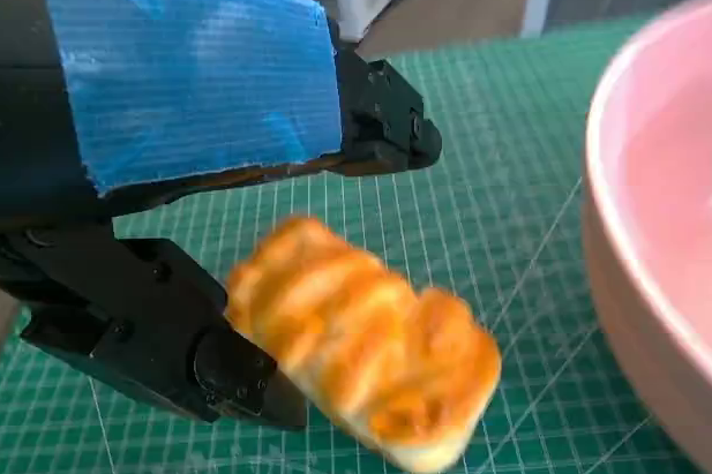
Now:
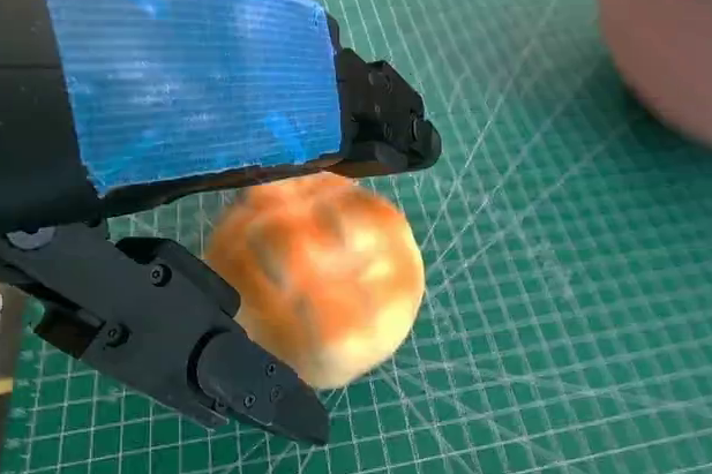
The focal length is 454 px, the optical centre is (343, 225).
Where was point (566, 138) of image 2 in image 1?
[553, 439]
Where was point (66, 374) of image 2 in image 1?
out of view
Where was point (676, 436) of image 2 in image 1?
out of view
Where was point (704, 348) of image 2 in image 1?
out of view
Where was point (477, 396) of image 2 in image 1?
out of view
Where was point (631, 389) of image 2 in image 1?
out of view
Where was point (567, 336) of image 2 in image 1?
out of view
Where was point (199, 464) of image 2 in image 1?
out of view
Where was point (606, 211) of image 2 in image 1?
out of view
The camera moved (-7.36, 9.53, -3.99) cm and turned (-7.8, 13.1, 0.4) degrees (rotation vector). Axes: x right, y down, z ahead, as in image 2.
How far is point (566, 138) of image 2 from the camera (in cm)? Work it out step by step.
Same point in image 1: (553, 439)
Lens distortion: small
Without the rotation = (553, 439) rotated by (7.8, -13.1, -0.4) degrees = (431, 354)
Shift in y = 354 - 138 = 216 px
Pixels from centre = 354 - 225 = 129 px
Depth = (focal length × move down - pixels from centre × move ahead) / shift = (454 × 9.53 - 129 × (-3.99)) / 216 = (4326.62 - (-514.71)) / 216 = 4841.33 / 216 = 22.4 cm
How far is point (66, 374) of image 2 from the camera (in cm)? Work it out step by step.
Same point in image 1: out of view, so can't triangulate
Depth by eye ≈ 16.0 cm
